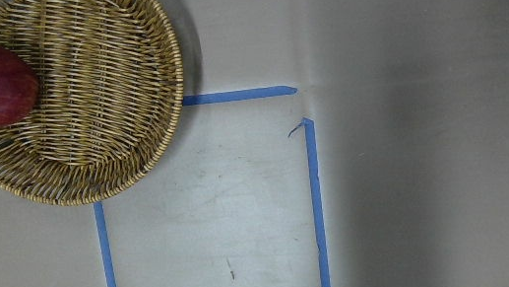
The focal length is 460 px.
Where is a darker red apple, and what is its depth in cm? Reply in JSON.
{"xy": [15, 78], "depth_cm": 41.9}
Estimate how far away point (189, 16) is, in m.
0.455
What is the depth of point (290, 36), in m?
0.457
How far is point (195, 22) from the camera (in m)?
0.456
